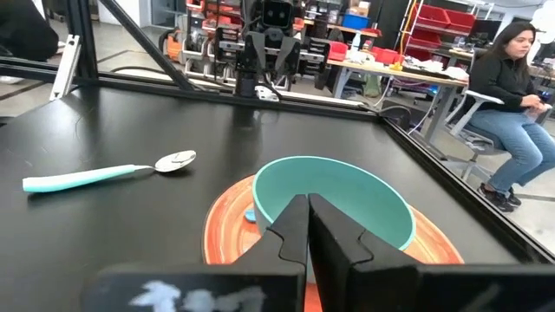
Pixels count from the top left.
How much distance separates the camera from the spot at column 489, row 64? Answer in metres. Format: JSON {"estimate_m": 2.010}
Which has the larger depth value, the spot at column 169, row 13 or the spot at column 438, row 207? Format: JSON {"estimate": "spot at column 169, row 13"}
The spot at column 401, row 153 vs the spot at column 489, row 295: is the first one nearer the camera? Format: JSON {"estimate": false}
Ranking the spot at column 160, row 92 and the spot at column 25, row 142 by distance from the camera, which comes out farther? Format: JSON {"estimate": "spot at column 160, row 92"}
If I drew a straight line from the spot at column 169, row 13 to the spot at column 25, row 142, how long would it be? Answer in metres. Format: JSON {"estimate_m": 4.714}
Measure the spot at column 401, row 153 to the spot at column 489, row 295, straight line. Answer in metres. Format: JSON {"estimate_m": 0.599}
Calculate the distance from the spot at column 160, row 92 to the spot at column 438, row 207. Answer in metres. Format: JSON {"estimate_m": 0.603}
